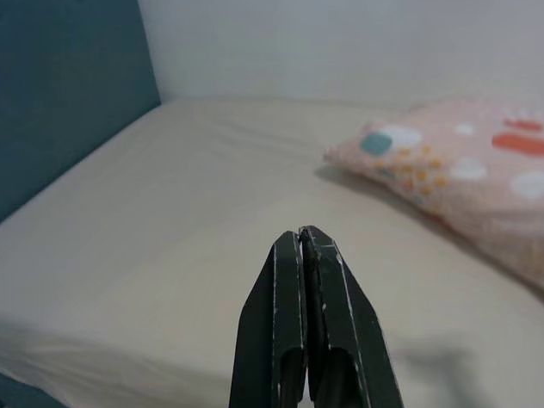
Operator: Need depth of the surface at (176,151) from the camera. In centimeters, please.
Robot: Its depth is about 82.9 cm.
Operator: From this vantage point, how far off is the surface at (486,254) in centimeters?
Robot: 48.1 cm or so.
Operator: So how far away from us is the surface at (263,137) in this picture in centimeters?
Robot: Around 85.1 cm.
Operator: What's the z-distance of the surface at (128,163) from the camera in centimeters?
Robot: The camera is 80.9 cm from the surface at (128,163).
